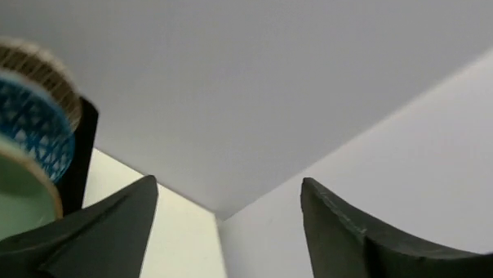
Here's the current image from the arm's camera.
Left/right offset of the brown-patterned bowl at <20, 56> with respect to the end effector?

17.9 cm left.

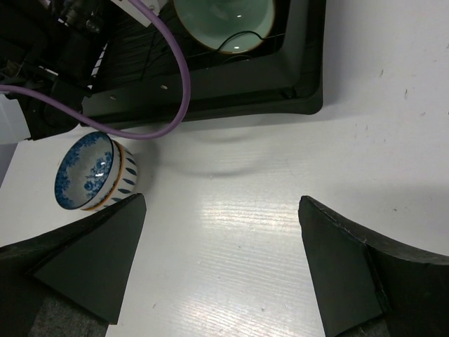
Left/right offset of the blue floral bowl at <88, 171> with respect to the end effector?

22.5 cm left.

